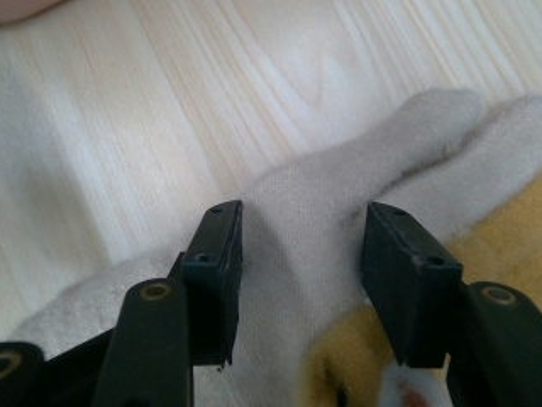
depth of the cream glove at (315, 212)
Tell me briefly.

Maybe 0.103 m.

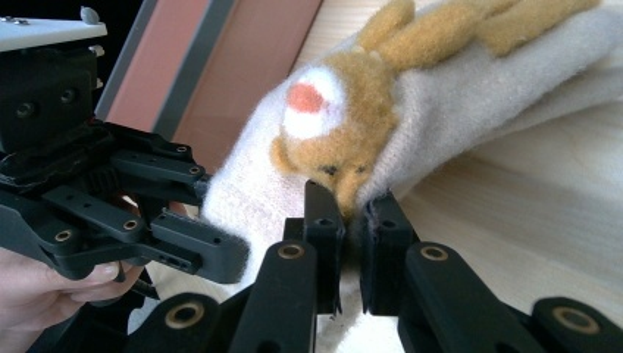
depth of the glove at (470, 111)
Tell me briefly.

Maybe 0.089 m.

